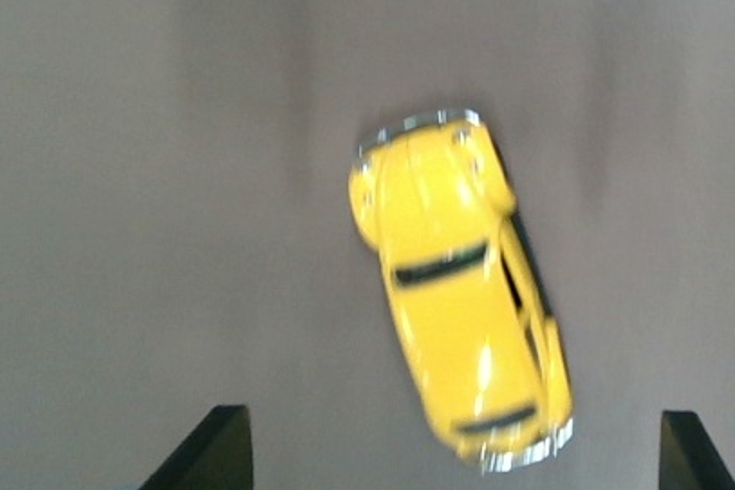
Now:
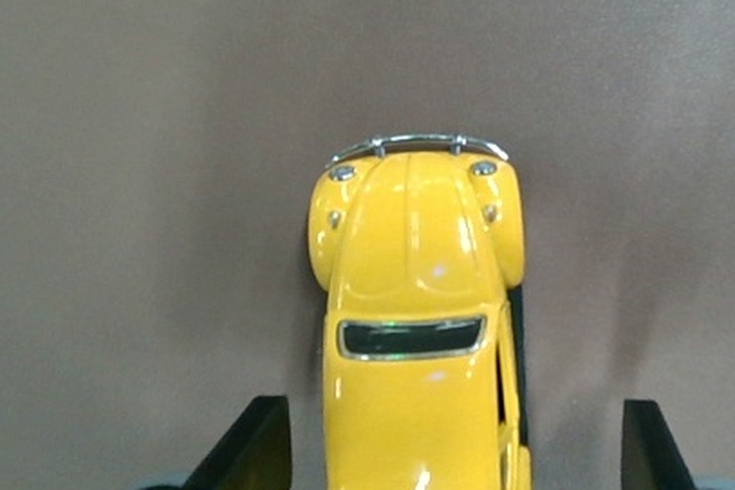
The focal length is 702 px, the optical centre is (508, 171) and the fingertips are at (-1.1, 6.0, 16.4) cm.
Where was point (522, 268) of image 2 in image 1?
[508, 195]
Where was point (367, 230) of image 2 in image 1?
[392, 203]
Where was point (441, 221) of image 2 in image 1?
[441, 183]
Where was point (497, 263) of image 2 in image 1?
[488, 199]
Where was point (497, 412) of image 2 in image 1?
[513, 300]
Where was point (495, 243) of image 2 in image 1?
[483, 185]
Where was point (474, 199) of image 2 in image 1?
[460, 159]
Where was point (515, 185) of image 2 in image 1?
[488, 139]
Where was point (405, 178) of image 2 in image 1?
[408, 157]
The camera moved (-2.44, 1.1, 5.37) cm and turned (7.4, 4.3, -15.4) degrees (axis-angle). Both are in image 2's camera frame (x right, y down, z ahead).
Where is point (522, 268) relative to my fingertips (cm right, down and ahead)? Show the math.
Match in image 1: (508, 195)
Lens distortion: small
Corrected for the turn = (508, 195) rotated by (-7.4, -4.3, 15.4) degrees = (437, 278)
Parallax in x = 437 - 522 = -85 px
Pixels from centre = 437 - 508 = -71 px
Depth = (focal length * move right - pixels from centre * move ahead) / parallax = (702 * (-2.44) - (-71) * 5.37) / (-85) = (-1712.88 - (-381.27)) / (-85) = -1331.61 / (-85) = 15.7 cm
Right of the camera = (x - centre x) * depth / focal length = (522 - 508) * 15.7 / 702 = 0.3 cm
Down from the camera = (y - centre y) * depth / focal length = (268 - 171) * 15.7 / 702 = 2.2 cm
From the fingertips = (right, down, depth) - fingertips = (0.3, 2.2, 15.7) - (-1.1, 6.0, 16.4) = (1.4, -3.8, -0.7) cm
Between the fingers? no
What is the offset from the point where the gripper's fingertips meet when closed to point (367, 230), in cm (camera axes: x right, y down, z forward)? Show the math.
Match in image 1: (392, 203)
Lens distortion: small
Corrected for the turn = (392, 203) rotated by (-7.4, -4.3, 15.4) degrees = (319, 255)
Parallax in x = 319 - 367 = -48 px
Pixels from centre = 319 - 508 = -189 px
Depth = (focal length * move right - pixels from centre * move ahead) / parallax = (702 * (-2.44) - (-189) * 5.37) / (-48) = (-1712.88 - (-1014.93)) / (-48) = -697.95 / (-48) = 14.5 cm
Right of the camera = (x - centre x) * depth / focal length = (367 - 508) * 14.5 / 702 = -2.9 cm
Down from the camera = (y - centre y) * depth / focal length = (230 - 171) * 14.5 / 702 = 1.2 cm
From the fingertips = (right, down, depth) - fingertips = (-2.9, 1.2, 14.5) - (-1.1, 6.0, 16.4) = (-1.8, -4.8, -1.9) cm
Between the fingers? no
